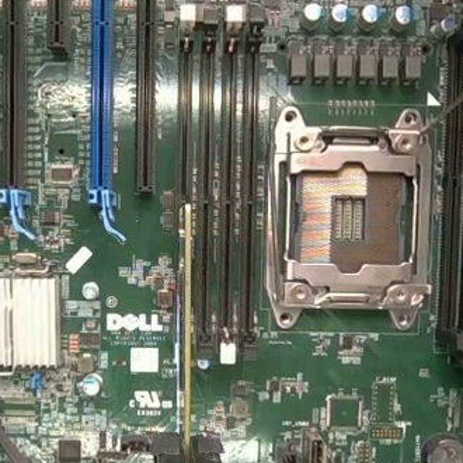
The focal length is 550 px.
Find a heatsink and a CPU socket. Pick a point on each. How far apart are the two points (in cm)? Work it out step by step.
Heatsink: pixel (10, 314), depth ≈ 26.0 cm
CPU socket: pixel (347, 213), depth ≈ 25.9 cm
Gap across the image ≈ 16.5 cm
Depth gap = 26.0 - 25.9 = 0.1 cm
Total distance = √(gap across the image² + depth gap²) = √(16.5² + 0.1²) = 16.5 cm
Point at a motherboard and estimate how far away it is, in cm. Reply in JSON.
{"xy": [229, 232], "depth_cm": 26.0}
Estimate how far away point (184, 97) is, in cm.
25.8
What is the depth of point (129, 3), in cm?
25.8
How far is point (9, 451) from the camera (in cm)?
25.1
